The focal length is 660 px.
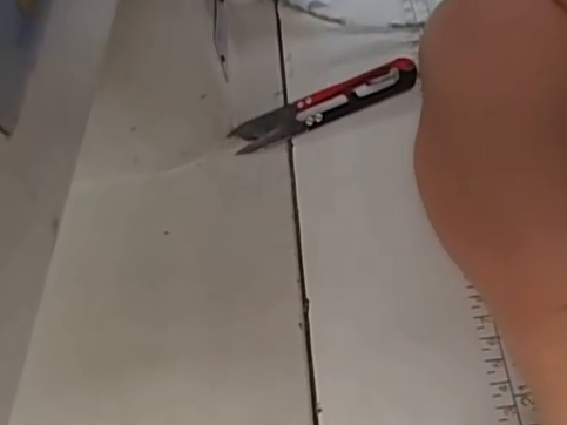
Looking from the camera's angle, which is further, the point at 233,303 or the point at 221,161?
the point at 221,161

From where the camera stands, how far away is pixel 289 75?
0.387 metres

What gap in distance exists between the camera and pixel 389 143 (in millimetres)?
347

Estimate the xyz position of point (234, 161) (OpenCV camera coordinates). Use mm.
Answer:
(-26, -27, 355)

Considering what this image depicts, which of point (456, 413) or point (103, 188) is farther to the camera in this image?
point (103, 188)

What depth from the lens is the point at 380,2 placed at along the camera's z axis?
0.440 m

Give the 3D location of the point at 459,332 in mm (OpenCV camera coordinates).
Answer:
(76, 52, 284)

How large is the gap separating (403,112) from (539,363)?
0.181 meters

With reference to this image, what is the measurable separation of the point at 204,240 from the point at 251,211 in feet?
0.089

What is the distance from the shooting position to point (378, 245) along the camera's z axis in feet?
1.029

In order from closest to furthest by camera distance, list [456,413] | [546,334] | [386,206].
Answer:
[546,334] → [456,413] → [386,206]

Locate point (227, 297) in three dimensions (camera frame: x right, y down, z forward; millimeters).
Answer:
(-26, 40, 312)

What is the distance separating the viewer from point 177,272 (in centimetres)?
32.1

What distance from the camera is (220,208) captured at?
338mm

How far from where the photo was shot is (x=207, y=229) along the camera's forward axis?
0.332 metres

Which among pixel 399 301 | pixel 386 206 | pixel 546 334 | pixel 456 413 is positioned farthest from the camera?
pixel 386 206

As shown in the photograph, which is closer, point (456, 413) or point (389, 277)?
point (456, 413)

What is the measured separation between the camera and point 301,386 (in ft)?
0.910

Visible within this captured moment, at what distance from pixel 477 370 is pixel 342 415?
0.194 feet

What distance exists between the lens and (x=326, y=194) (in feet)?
1.104

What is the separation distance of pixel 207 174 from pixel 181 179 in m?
0.014

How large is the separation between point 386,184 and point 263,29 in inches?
5.18

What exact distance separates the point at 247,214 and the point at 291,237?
29 millimetres
